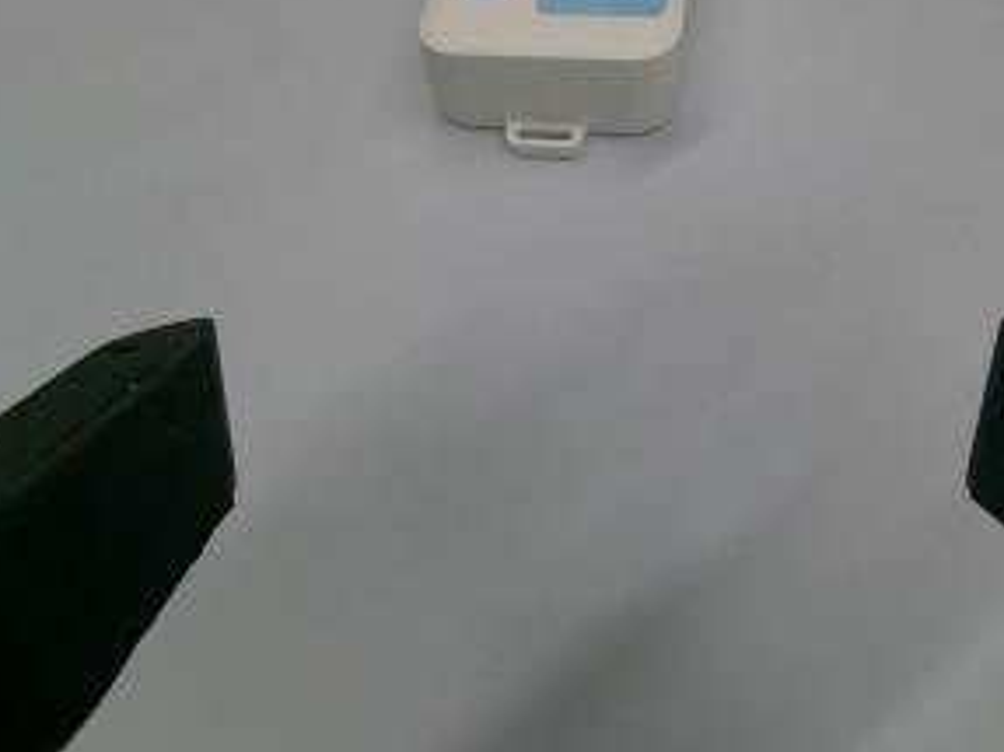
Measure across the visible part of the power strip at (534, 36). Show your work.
True span ~ 6.9 cm
Edges: (421, 36), (683, 36)
Span in pixels = 683 - 421 = 262 px
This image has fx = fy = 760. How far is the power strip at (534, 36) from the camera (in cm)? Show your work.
Depth = focal length * true span / span in pixels = 760 * 6.9 / 262 = 20.0 cm
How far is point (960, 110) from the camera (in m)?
0.209
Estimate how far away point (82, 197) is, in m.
0.222
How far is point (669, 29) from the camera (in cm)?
19.3
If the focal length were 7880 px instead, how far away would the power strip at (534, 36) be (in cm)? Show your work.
Depth = focal length * true span / span in pixels = 7880 * 6.9 / 262 = 207.5 cm
